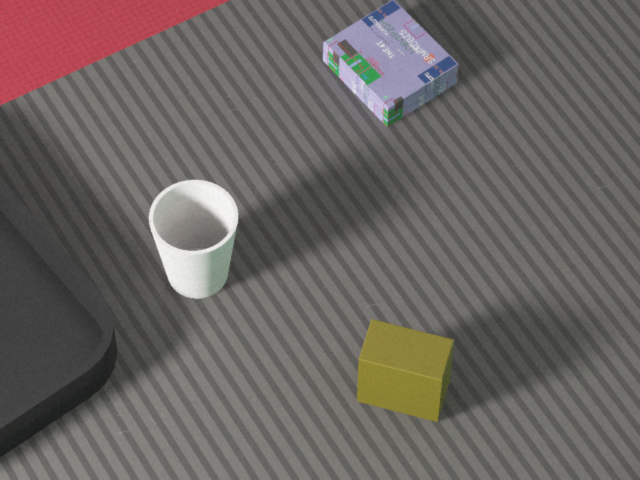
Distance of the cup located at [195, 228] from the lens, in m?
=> 1.78
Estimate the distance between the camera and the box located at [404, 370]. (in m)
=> 1.66
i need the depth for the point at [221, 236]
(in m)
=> 1.77
